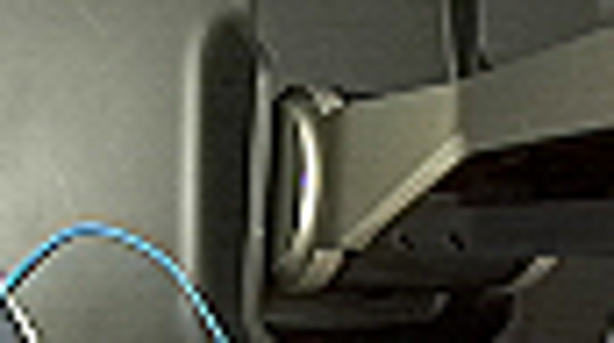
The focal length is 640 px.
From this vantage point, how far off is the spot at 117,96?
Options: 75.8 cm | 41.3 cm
41.3 cm
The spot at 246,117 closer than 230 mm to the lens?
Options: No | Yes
No
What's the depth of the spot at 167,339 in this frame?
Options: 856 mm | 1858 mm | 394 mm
394 mm
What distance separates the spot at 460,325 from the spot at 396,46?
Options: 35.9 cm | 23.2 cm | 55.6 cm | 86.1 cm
23.2 cm
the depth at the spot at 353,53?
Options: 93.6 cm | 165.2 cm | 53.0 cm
53.0 cm
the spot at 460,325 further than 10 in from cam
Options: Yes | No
Yes
